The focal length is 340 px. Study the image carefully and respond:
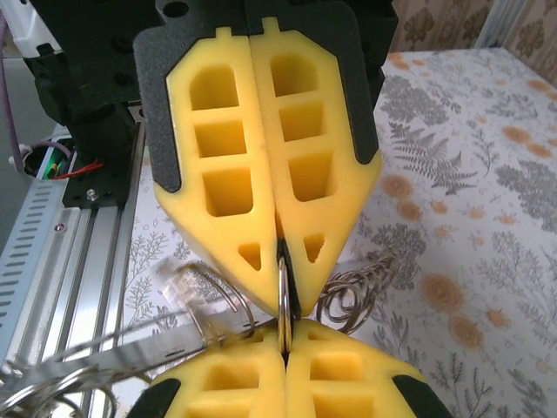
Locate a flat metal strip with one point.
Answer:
[130, 348]

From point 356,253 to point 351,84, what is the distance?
0.993ft

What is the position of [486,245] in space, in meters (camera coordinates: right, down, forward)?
(0.230, 0.041, 0.376)

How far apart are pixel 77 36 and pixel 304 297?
0.300ft

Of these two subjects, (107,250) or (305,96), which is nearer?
(305,96)

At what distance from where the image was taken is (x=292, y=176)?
0.265 ft

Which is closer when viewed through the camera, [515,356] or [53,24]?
[53,24]

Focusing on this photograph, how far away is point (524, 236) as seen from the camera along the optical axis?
38.6 centimetres

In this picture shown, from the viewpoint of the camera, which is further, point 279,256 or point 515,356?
point 515,356

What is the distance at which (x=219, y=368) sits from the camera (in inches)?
2.78

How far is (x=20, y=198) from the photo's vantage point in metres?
0.40

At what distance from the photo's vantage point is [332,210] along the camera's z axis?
0.249 feet

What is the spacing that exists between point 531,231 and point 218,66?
44.1cm

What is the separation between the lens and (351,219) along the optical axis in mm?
76

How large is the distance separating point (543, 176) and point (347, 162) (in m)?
0.51

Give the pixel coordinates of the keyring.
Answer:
(282, 292)

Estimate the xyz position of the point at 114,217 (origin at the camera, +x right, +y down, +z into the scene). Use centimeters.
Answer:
(-19.2, 1.0, 39.0)

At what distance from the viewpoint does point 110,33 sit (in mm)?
93

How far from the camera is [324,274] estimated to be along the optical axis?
7.4cm
